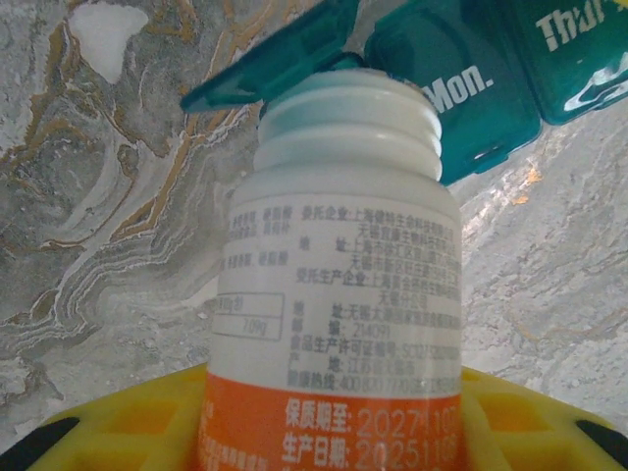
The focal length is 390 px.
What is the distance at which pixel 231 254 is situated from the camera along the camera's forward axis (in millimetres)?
65

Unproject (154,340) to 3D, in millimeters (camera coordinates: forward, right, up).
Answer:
(140, -60, -38)

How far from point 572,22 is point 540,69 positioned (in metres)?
0.01

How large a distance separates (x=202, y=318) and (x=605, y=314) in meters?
0.14

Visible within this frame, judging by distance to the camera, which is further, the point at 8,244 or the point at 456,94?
the point at 8,244

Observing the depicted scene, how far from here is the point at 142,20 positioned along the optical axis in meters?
0.10

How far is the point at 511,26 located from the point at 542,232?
65 mm

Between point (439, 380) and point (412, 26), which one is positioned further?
point (412, 26)

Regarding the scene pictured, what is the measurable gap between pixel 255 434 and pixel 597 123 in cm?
11.9

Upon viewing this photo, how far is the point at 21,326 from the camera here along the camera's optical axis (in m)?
0.14

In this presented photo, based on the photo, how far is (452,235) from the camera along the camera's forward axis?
0.214ft

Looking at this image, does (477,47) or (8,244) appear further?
(8,244)

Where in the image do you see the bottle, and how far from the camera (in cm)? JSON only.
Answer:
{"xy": [339, 266], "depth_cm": 5.5}

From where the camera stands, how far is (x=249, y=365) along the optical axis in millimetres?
56

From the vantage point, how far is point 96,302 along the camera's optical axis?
0.14 meters

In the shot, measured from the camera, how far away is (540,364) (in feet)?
0.45

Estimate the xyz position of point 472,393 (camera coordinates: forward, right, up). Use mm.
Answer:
(69, 28, -29)

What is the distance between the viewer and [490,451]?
0.06 m
